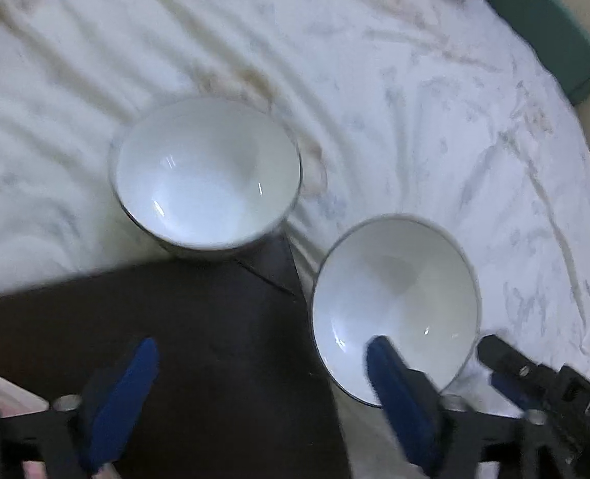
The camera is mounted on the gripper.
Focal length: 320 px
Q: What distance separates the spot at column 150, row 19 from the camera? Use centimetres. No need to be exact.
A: 25
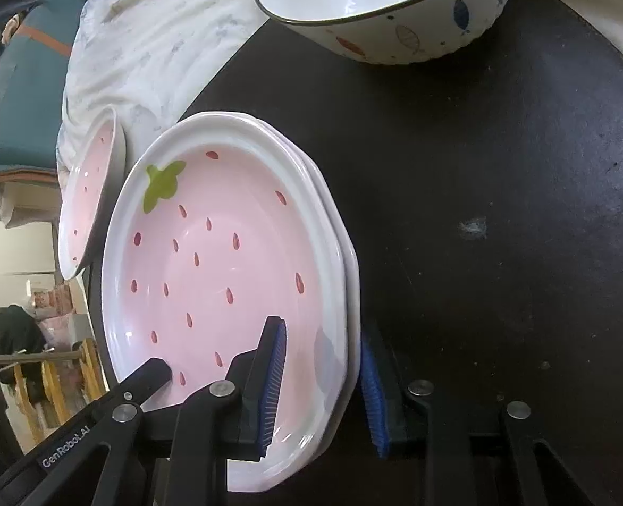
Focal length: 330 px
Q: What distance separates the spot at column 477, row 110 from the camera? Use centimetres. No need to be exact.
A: 11
